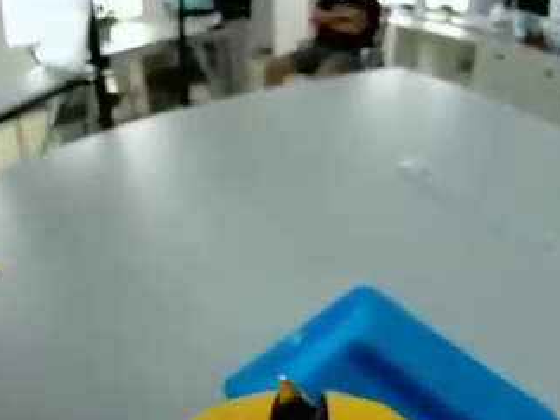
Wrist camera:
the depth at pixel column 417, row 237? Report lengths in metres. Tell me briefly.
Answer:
Pixel column 417, row 237 lies at roughly 0.378 m from the camera.
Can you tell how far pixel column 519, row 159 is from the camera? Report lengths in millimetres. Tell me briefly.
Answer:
The z-distance from the camera to pixel column 519, row 159 is 540 mm.
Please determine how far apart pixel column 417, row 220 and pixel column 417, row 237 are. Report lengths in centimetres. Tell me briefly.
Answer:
The 3D distance between pixel column 417, row 220 and pixel column 417, row 237 comes to 3.2 cm.
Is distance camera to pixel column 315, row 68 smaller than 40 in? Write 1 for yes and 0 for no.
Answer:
0
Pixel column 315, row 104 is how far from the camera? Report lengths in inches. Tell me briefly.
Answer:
The estimated depth of pixel column 315, row 104 from the camera is 28.8 in.
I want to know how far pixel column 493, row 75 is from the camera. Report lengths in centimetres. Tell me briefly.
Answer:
From the viewpoint of this photo, pixel column 493, row 75 is 202.3 cm away.
